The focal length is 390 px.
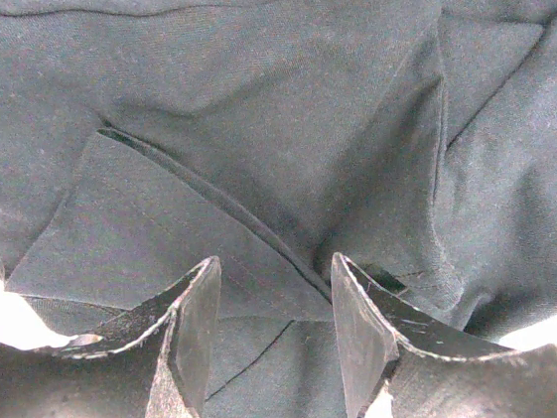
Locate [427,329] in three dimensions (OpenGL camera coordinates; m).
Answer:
(0.031, -0.025, -0.080)

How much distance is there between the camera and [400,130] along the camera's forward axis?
148 millimetres

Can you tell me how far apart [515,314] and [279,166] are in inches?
4.92

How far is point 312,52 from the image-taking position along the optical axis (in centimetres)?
13.4

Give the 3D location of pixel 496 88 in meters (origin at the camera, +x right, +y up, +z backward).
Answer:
(0.080, 0.044, -0.142)

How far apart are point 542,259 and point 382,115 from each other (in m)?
0.094

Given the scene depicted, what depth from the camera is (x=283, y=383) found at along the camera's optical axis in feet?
0.608

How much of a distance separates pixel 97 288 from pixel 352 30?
143 mm

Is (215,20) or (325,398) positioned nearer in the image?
(215,20)

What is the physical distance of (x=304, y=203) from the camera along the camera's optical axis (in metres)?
0.161

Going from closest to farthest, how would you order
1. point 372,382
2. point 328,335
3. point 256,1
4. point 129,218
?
point 372,382 < point 256,1 < point 129,218 < point 328,335

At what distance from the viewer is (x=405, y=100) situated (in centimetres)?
14.6

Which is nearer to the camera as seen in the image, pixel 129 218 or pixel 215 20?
pixel 215 20

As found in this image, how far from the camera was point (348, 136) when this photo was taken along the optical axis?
148mm

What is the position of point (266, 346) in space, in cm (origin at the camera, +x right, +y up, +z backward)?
(-0.6, -6.5, -18.2)

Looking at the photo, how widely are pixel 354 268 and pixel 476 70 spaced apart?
0.085 meters

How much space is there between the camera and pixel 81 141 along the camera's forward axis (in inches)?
5.76

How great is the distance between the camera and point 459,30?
5.49 inches

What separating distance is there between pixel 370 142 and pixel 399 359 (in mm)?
102

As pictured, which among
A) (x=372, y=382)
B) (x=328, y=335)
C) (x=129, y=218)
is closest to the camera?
(x=372, y=382)

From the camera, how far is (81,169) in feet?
0.483

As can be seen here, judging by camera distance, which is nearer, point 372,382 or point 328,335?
point 372,382

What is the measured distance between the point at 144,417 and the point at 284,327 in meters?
0.122
